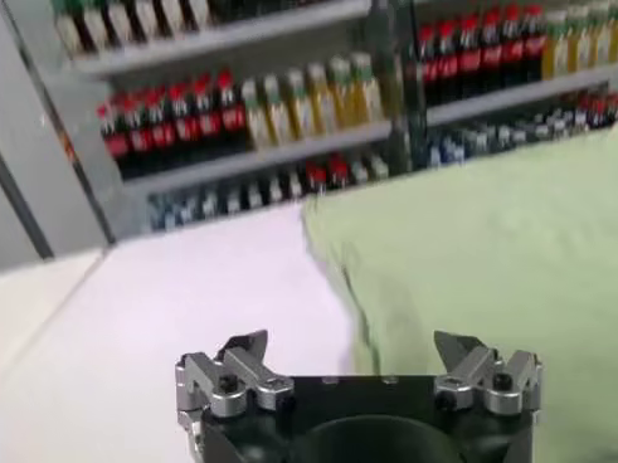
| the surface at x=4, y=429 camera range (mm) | 305 |
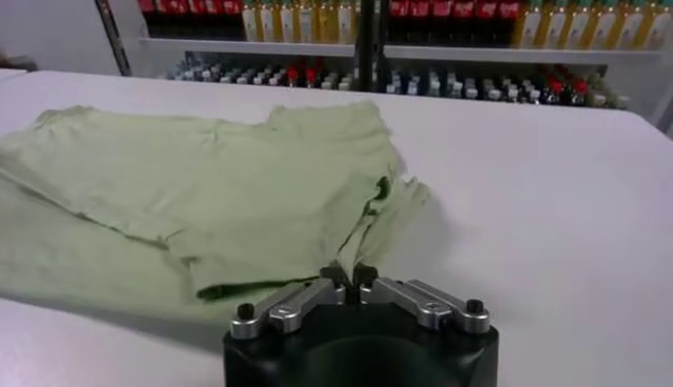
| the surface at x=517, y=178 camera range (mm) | 408 |
